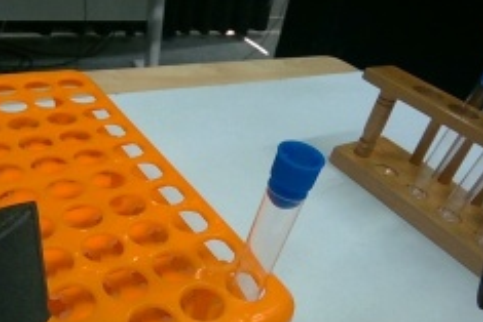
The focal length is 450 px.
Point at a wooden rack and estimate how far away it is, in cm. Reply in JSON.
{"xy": [368, 158], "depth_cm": 37.0}
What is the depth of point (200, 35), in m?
2.441
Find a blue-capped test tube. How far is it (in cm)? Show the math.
Pixel: (301, 161)
Edge pixels: (258, 212), (291, 228)
Size in pixels = sqrt((291 - 258)^2 + (228 - 212)^2) = 37 px
True size ≈ 1.3 cm
Depth = focal length * true size / size in pixels = 450 * 1.3 / 37 = 15.8 cm
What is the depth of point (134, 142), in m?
0.264
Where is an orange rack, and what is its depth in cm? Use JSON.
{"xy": [9, 138], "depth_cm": 24.4}
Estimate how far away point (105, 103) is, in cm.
29.6
